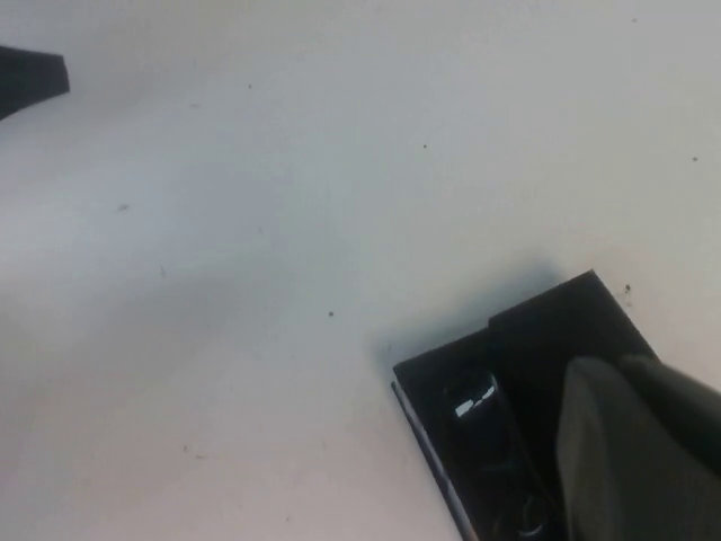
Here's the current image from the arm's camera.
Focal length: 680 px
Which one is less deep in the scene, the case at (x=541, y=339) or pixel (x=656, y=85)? case at (x=541, y=339)
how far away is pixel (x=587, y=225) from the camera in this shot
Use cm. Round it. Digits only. 47
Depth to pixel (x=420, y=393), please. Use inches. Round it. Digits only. 16
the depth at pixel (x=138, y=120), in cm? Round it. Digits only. 58
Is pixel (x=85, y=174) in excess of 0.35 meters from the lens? yes
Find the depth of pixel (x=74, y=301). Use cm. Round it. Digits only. 49
